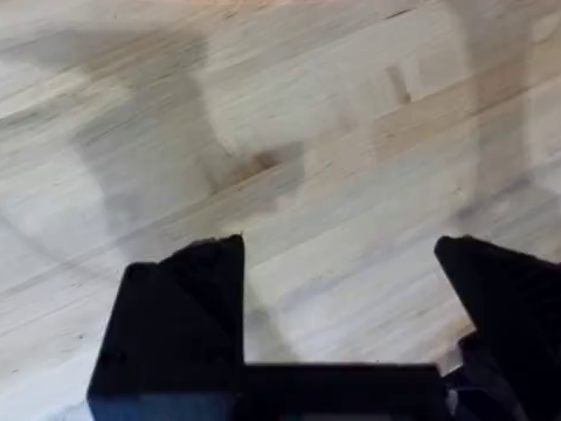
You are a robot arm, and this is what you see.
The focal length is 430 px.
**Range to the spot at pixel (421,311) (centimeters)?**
Around 54.5 cm.

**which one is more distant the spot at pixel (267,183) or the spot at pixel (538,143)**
The spot at pixel (538,143), by depth.

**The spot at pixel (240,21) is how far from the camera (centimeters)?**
Looks like 39.6 cm.

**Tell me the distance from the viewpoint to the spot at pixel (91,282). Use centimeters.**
It's roughly 39.9 cm from the lens.

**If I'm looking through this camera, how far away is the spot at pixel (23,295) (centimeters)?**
I'd say 37.9 cm.

